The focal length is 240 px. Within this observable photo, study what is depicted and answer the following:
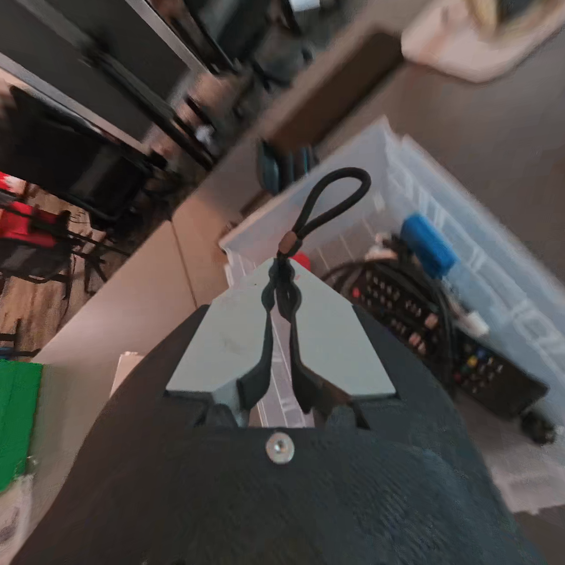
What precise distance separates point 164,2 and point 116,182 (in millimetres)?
988

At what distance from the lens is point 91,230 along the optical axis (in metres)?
2.646

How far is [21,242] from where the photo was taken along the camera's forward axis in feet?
5.350

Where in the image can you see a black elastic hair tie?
(335,202)

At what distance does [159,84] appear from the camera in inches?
19.10

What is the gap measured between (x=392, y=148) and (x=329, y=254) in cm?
14.0

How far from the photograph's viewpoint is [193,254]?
1.564 feet

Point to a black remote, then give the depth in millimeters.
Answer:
(428, 330), 222 millimeters

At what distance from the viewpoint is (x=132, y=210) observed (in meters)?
2.263

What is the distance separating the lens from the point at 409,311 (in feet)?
0.762

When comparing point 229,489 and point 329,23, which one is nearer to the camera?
point 229,489

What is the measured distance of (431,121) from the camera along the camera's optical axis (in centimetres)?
30.4

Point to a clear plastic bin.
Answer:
(406, 183)

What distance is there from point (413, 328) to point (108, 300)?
0.670 metres

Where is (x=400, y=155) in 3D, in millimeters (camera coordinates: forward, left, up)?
(217, -108, 116)

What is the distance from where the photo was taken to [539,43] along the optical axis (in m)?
0.265

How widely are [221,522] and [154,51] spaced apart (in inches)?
26.13

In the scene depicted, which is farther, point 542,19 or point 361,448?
point 542,19

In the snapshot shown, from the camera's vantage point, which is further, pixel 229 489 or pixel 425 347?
pixel 425 347

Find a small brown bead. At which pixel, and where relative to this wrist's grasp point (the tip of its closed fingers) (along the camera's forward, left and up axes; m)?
(289, 243), offset (-0.017, -0.004, 0.008)

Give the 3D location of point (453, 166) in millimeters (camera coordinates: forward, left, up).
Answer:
(276, -199, 135)
